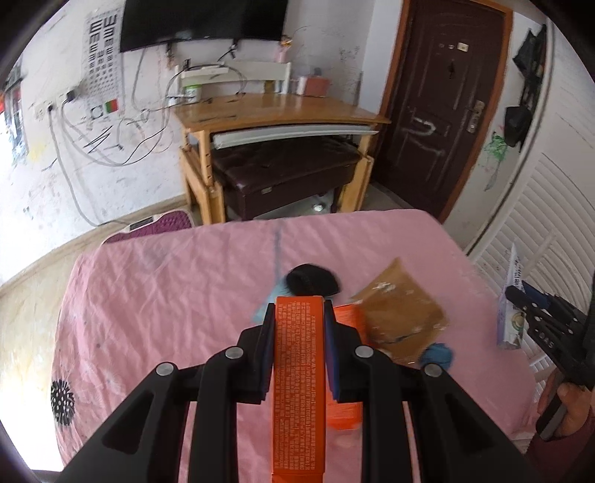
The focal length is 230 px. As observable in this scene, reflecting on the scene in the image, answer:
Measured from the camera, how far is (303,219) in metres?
0.31

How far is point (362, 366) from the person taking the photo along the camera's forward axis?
7.0 centimetres

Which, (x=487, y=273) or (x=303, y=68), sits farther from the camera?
(x=303, y=68)

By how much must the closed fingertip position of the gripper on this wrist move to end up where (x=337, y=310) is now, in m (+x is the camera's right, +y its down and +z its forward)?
(0.029, 0.009, 0.037)

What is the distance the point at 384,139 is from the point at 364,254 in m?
1.88

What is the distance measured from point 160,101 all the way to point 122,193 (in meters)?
0.62

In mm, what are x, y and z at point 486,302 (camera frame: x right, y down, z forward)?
(272, 72, 243)

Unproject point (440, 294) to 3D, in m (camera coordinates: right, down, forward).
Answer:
(0.178, 0.052, 0.246)

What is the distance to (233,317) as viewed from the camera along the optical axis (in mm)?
195

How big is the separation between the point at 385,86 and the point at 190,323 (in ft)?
6.73

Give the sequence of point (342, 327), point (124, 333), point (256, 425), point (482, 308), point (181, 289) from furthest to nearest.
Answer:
point (482, 308) → point (181, 289) → point (124, 333) → point (256, 425) → point (342, 327)

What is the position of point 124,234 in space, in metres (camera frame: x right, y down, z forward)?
(-1.017, -0.108, 1.045)

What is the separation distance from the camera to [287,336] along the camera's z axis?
0.317 ft

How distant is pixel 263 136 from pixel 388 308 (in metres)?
0.84

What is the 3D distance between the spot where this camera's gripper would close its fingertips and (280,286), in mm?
91

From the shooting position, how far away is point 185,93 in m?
0.92

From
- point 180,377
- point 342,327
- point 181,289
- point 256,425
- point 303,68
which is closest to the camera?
point 180,377

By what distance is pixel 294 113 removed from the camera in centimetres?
89.7

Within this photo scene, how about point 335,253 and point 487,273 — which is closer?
point 335,253

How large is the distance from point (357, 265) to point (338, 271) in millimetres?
27

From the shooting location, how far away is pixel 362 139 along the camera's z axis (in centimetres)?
127.0

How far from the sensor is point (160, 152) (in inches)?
43.27

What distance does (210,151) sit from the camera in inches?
30.74

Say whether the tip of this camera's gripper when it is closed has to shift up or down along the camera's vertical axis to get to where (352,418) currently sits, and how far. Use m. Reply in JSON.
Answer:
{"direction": "down", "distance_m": 0.076}

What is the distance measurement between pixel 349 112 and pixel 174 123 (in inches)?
39.97

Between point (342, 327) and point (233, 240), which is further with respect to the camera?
point (233, 240)

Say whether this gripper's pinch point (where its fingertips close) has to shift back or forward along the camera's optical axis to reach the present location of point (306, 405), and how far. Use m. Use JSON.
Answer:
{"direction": "back", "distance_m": 0.050}
